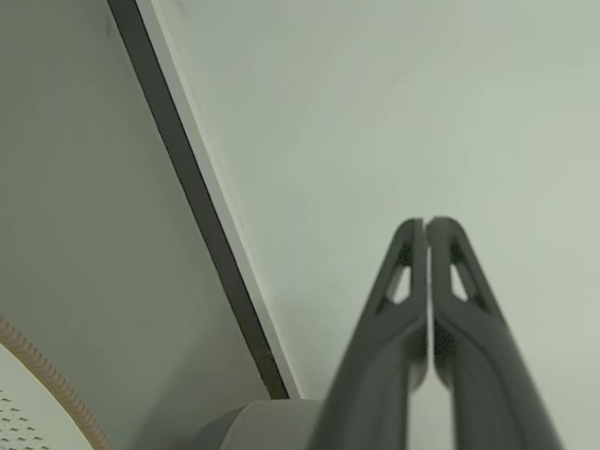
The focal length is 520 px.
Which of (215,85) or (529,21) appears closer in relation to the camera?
(529,21)

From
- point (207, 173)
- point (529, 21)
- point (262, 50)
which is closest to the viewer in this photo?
point (529, 21)

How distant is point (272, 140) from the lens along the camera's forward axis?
795 mm

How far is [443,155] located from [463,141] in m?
0.036

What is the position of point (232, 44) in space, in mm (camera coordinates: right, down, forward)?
(-91, -249, 733)

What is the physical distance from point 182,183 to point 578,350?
0.720 metres

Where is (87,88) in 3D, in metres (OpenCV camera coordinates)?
(-0.263, -0.175, 0.715)

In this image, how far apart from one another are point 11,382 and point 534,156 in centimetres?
63.2

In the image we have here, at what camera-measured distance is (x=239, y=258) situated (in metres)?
0.913

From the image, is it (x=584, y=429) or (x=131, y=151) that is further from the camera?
(x=584, y=429)

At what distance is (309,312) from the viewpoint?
0.954m

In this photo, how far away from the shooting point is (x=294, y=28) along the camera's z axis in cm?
69.5

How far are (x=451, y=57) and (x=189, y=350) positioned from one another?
1.976ft

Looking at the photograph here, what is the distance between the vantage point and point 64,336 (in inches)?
26.18

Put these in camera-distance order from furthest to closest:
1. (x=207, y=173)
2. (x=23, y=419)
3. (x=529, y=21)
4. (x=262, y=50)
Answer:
(x=207, y=173) → (x=262, y=50) → (x=529, y=21) → (x=23, y=419)

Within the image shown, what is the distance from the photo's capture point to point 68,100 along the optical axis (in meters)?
0.687

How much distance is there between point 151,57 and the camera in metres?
0.775

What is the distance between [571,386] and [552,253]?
29.7cm

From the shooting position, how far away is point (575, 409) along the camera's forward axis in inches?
35.40

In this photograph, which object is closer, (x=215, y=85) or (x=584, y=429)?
(x=215, y=85)

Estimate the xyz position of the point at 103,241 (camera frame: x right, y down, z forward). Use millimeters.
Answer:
(-244, 19, 731)

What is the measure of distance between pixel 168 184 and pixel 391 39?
409 mm

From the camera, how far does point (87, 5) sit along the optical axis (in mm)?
716
